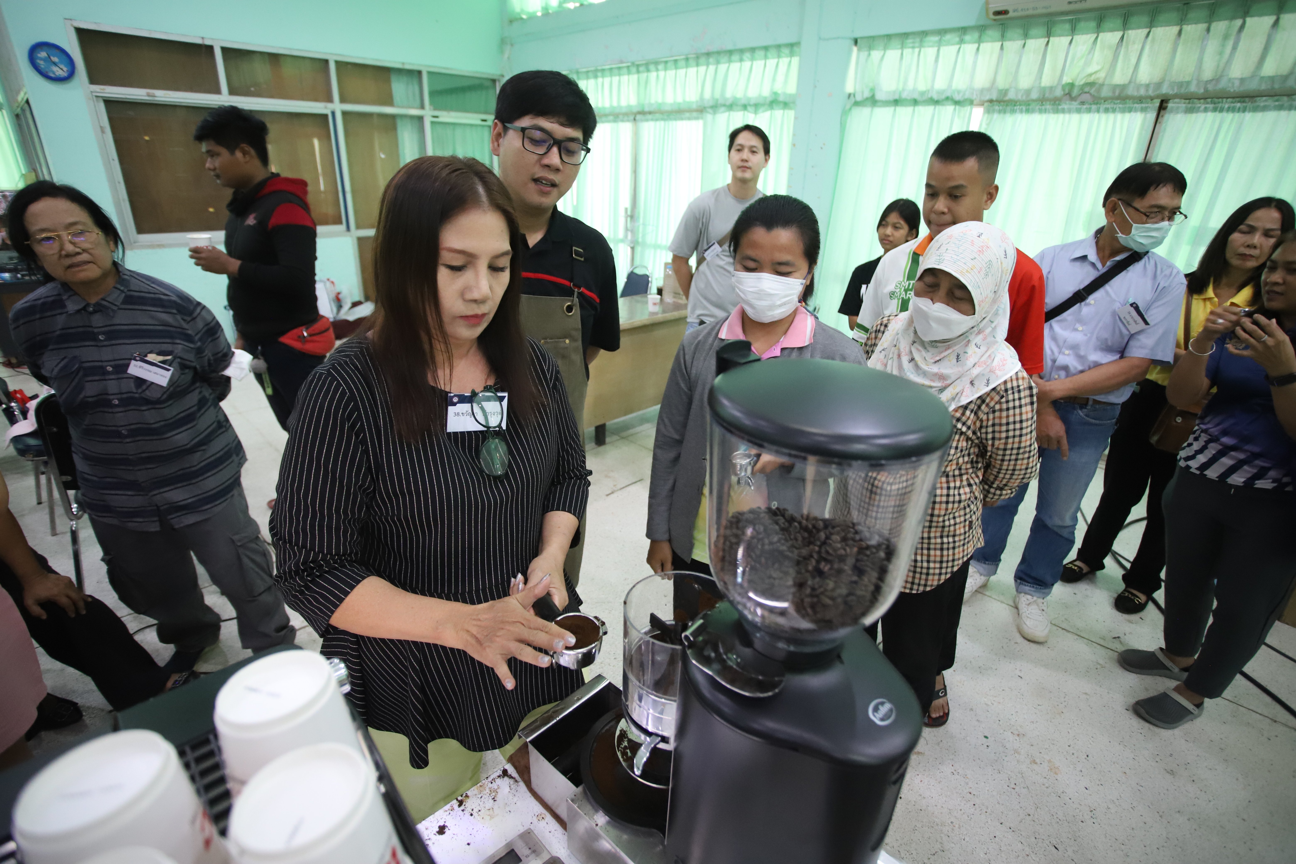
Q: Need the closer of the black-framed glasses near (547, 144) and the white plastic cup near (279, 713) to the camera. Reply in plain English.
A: The white plastic cup is closest.
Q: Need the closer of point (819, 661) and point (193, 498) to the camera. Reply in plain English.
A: Point (819, 661) is closest.
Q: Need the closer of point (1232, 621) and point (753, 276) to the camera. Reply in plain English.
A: Point (753, 276) is closest.
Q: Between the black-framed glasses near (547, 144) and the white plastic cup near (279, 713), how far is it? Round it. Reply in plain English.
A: They're about 102 cm apart.
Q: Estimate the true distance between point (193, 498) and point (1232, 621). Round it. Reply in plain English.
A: I'd say 205 cm.
